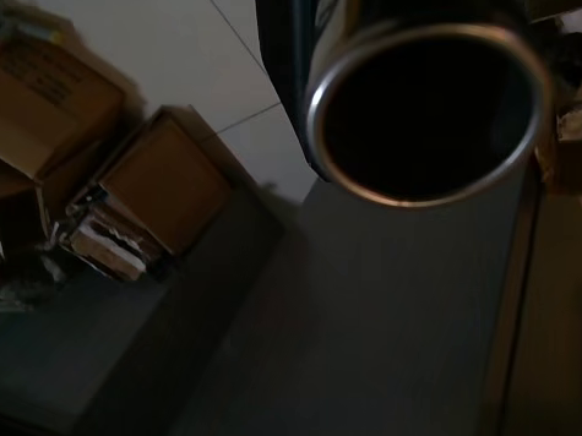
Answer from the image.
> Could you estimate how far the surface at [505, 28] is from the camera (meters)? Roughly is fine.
The depth is 0.07 meters.
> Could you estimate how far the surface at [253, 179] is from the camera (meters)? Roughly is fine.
The depth is 1.36 meters.
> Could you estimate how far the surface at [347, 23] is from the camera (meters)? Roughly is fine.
The depth is 0.07 meters.
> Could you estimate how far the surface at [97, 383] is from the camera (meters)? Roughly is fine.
The depth is 1.04 meters.
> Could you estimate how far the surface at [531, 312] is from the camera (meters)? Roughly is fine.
The depth is 0.66 meters.
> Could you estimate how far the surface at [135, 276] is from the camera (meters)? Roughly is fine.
The depth is 1.25 meters.
